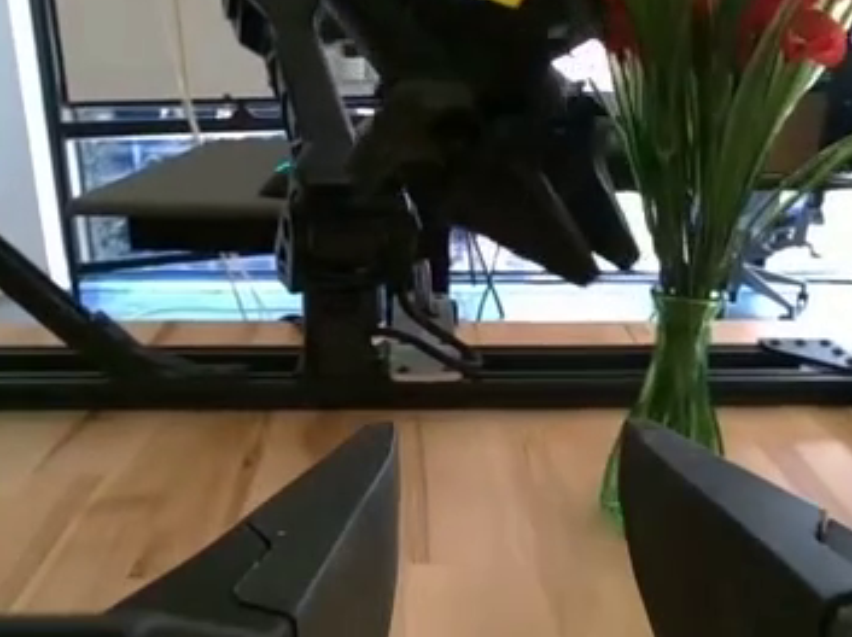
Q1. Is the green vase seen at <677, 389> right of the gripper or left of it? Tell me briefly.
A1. My answer: right.

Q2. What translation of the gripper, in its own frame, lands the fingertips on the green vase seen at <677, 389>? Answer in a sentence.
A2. The gripper should go 3.4 inches right, 3.5 inches down and 8.0 inches forward.

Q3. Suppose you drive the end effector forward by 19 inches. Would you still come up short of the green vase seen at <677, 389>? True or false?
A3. False.

